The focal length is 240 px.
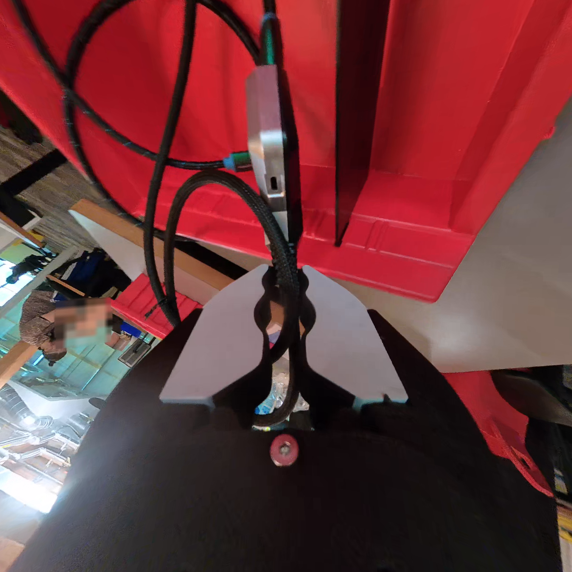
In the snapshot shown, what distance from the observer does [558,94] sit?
0.092m

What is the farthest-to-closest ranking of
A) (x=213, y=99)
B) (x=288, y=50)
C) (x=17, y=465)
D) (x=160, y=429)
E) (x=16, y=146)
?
1. (x=17, y=465)
2. (x=16, y=146)
3. (x=213, y=99)
4. (x=288, y=50)
5. (x=160, y=429)

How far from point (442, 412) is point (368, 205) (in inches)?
6.04

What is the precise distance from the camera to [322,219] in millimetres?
184

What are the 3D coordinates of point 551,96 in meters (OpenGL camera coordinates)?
(0.103, 0.073, -0.093)

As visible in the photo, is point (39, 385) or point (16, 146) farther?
point (39, 385)

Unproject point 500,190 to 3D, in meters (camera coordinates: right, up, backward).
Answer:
(0.113, 0.050, -0.126)

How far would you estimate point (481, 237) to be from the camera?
0.672 ft

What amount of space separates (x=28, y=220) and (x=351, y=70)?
208.9cm

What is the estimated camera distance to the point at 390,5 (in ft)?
0.395

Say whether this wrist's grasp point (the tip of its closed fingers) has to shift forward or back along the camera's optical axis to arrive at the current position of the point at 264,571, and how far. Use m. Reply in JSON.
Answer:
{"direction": "back", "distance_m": 0.108}

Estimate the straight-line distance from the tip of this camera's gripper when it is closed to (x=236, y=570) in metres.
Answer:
0.120

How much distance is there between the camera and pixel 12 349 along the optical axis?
3.138 meters

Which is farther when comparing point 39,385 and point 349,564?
point 39,385

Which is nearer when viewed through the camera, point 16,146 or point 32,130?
point 32,130

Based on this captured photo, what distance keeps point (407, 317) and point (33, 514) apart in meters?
3.836

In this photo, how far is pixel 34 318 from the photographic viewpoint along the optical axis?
2.719 m

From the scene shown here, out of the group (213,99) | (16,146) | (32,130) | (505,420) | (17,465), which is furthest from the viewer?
(17,465)

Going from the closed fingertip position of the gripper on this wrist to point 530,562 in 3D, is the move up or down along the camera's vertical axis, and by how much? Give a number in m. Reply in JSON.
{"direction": "down", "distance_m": 0.055}

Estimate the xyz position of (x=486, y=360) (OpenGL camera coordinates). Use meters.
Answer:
(0.294, -0.110, -0.351)

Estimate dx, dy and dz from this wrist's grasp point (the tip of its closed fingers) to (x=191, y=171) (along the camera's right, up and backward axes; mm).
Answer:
(-97, 109, -102)

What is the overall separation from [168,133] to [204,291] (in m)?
0.363

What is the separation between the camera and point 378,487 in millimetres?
45

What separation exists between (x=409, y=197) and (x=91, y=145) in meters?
0.253

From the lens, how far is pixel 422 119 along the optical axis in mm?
154

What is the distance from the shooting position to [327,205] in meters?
0.190
